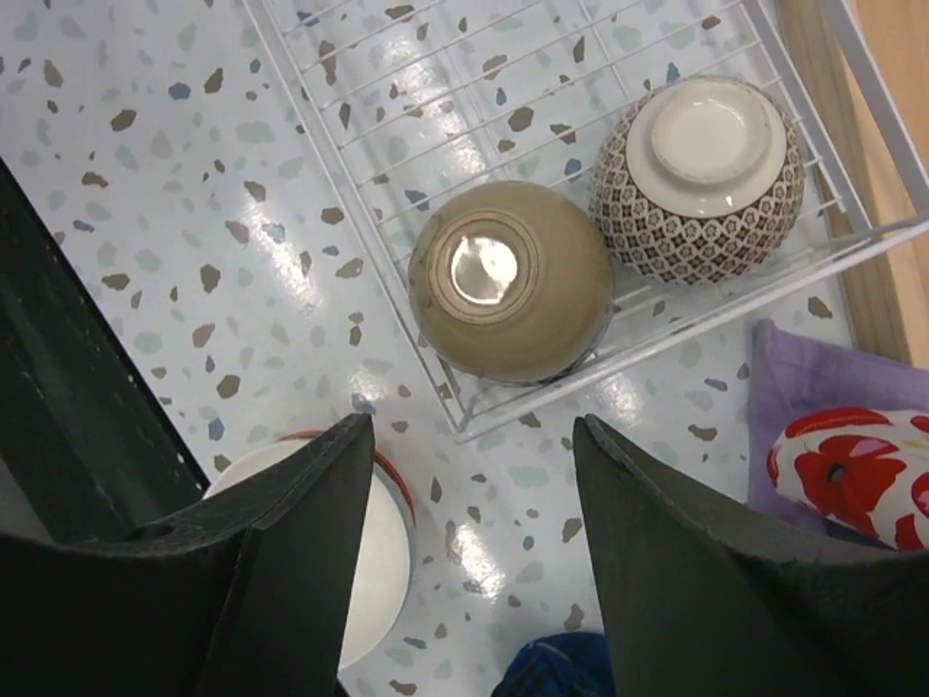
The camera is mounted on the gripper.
Input: Determine if the end effector, advanced 400 millimetres along its pointing direction, would still be short of the dish rack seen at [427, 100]. Reply YES or NO.
Output: NO
Input: Where does the dish rack sit laterally compared with the fingertips?
Output: Left by 32 millimetres
Input: which way to nudge the arm for the patterned bowl seen at [698, 177], left or right
Output: Right
Input: By how much should the gripper move forward to bring its tips level with the patterned bowl seen at [698, 177]?
Output: Approx. 153 millimetres
